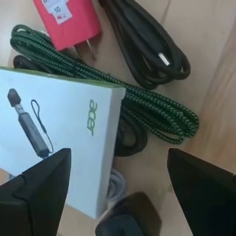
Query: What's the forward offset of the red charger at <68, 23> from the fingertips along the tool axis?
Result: 62 millimeters
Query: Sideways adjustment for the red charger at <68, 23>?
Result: 32 millimeters left
